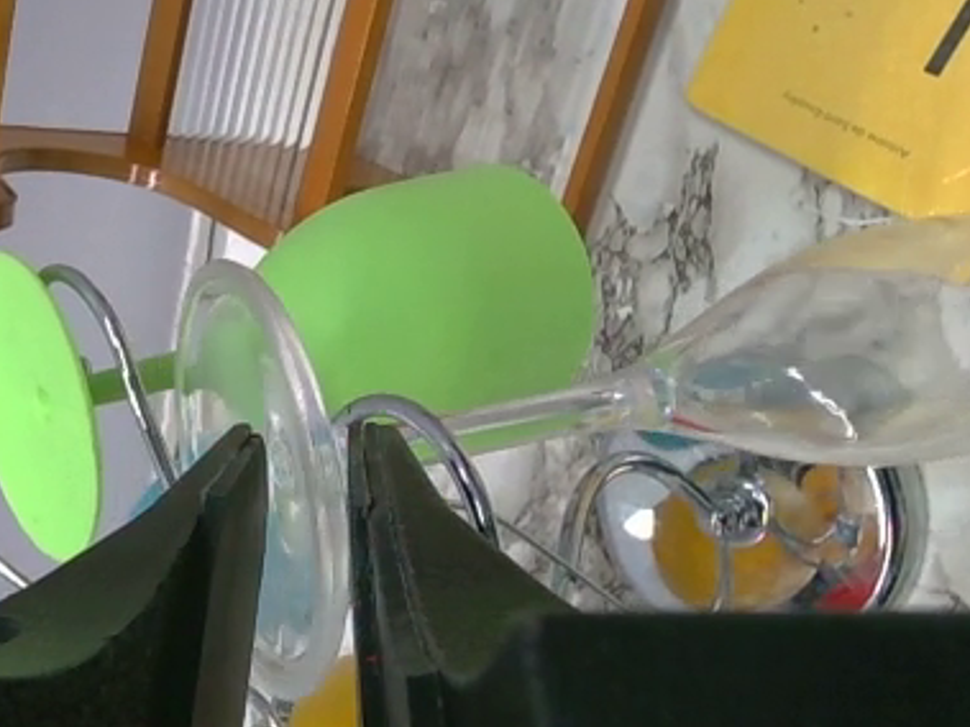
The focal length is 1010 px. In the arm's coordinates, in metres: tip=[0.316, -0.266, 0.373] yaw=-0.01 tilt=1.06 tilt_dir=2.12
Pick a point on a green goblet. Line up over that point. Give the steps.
Green goblet: at (436, 295)
Going straight down, the gripper lands at: (922, 335)
Gap right in the image ≈ -0.064 m
Gap up in the image ≈ 0.019 m
Image right, in the arm's axes = (cos(yaw), sin(yaw)) = (cos(-0.01), sin(-0.01)) = (1.000, -0.010)
Image up, in the arm's axes = (-sin(yaw), cos(yaw)) = (0.010, 1.000)
Move = gap right * image right + gap up * image up = -0.064 * (1.000, -0.010) + 0.019 * (0.010, 1.000) = (-0.064, 0.020) m
Target = tip + move = (0.316, -0.266) + (-0.064, 0.020) = (0.252, -0.246) m
Length of the move = sqrt((-0.064)^2 + 0.020^2) = 0.067 m
Lined up to begin with (within 0.02 m)? 0.067 >= 0.02, so no
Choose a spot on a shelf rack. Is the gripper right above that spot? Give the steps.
Shelf rack: at (67, 142)
Going straight down, the gripper lands at: (922, 335)
Gap right in the image ≈ -0.303 m
Gap up in the image ≈ 0.087 m
Image right, in the arm's axes = (cos(yaw), sin(yaw)) = (cos(-0.01), sin(-0.01)) = (1.000, -0.010)
Image up, in the arm's axes = (-sin(yaw), cos(yaw)) = (0.010, 1.000)
Move = gap right * image right + gap up * image up = -0.303 * (1.000, -0.010) + 0.087 * (0.010, 1.000) = (-0.302, 0.090) m
Target = tip + move = (0.316, -0.266) + (-0.302, 0.090) = (0.014, -0.176) m
Length of the move = sqrt((-0.302)^2 + 0.090^2) = 0.315 m
Lined up (within 0.02 m)? 0.315 >= 0.02, so no
